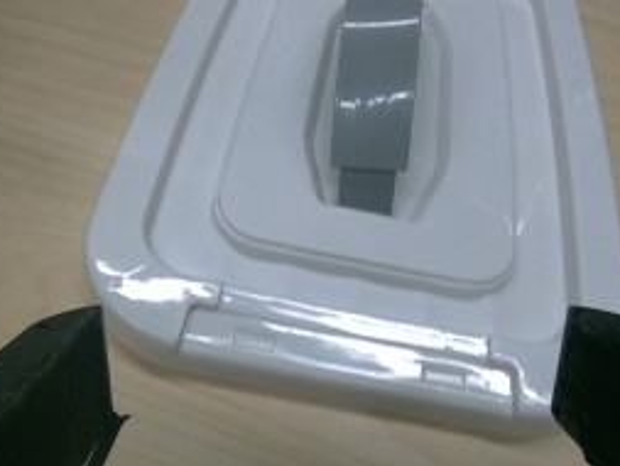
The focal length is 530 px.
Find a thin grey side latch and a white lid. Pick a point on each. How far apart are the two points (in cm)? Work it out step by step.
Thin grey side latch: at (378, 55), depth ~ 16.7 cm
White lid: at (273, 288), depth ~ 16.1 cm
Gap in the image plane ~ 8.1 cm
Depth gap = 16.7 - 16.1 = 0.6 cm
Straight-line distance = sqrt(gap in the image plane**2 + depth gap**2) = sqrt(8.1**2 + 0.6**2) = 8.1 cm
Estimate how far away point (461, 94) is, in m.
0.223
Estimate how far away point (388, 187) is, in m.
0.174
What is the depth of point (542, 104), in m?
0.225
